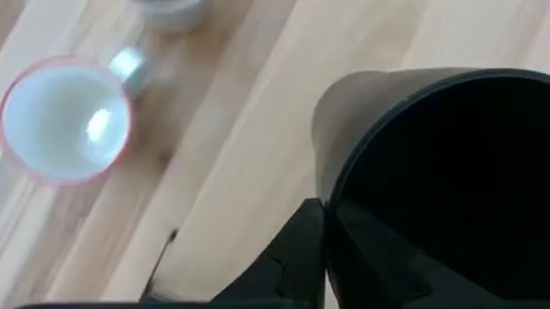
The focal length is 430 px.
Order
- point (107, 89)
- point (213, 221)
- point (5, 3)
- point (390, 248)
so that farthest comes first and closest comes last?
point (5, 3), point (107, 89), point (213, 221), point (390, 248)

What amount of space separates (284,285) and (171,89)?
362 mm

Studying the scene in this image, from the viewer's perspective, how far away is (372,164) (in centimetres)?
16.6

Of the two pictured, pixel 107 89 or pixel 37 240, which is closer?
pixel 107 89

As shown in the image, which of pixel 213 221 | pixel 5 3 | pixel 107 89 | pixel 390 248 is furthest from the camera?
pixel 5 3

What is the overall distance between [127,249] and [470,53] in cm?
33.0

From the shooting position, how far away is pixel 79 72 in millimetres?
293

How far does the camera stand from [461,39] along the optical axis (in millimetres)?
290

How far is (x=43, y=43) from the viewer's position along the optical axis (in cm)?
38.4

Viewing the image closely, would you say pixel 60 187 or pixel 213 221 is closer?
pixel 213 221

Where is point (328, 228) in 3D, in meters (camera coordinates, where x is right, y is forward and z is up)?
(0.012, 0.093, -0.016)

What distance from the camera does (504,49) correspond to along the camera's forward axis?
0.295 metres

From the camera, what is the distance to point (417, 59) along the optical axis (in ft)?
0.935

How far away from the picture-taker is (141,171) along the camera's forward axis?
400 mm

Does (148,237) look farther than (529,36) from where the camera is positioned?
Yes

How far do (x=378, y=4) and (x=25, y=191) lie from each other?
0.333 metres

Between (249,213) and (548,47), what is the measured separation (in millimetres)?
243

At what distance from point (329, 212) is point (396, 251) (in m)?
0.025

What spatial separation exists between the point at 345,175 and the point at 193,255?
18.6 cm

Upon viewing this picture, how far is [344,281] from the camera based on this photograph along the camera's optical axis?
0.088 m

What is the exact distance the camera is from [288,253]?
74mm

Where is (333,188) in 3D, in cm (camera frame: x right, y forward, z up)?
(1.3, 9.8, -0.8)

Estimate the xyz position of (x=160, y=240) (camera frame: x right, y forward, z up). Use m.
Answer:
(-0.106, 0.404, -0.079)
